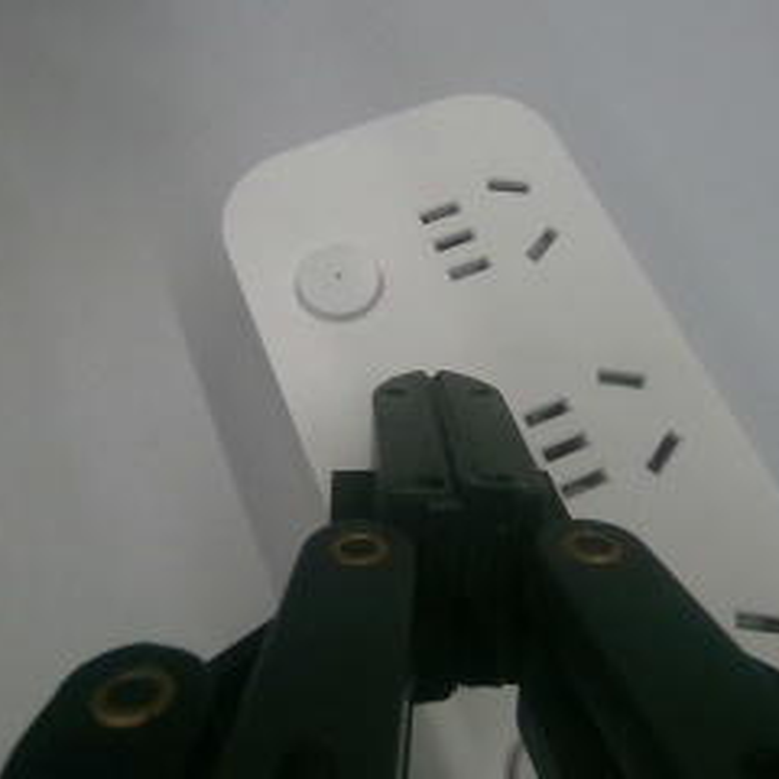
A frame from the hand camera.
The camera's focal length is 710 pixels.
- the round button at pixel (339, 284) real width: 1.5 centimetres
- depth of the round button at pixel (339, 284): 12.3 centimetres
